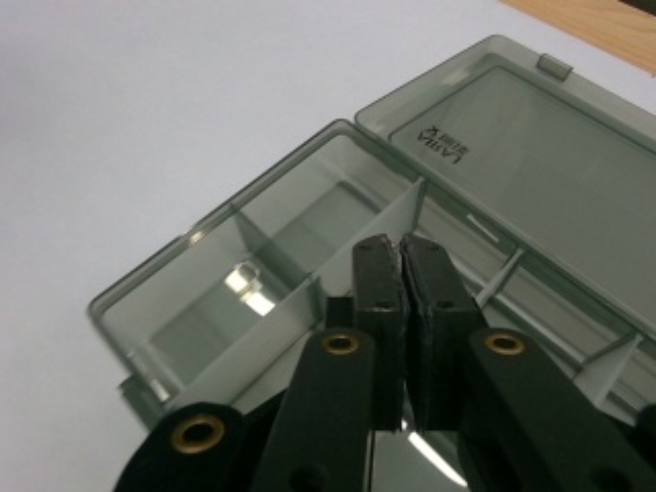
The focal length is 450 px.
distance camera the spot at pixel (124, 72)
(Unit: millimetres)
Roughly 285 mm from the viewpoint.
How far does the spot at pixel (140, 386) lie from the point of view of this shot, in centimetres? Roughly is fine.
15 cm.
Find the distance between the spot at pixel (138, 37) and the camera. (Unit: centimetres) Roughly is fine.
That's 30 cm.
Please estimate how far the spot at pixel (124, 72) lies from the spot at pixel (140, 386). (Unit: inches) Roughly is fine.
That's roughly 8 in.
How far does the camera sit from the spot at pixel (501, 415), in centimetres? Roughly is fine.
Around 6 cm.
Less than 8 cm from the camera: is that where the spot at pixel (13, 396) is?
nope
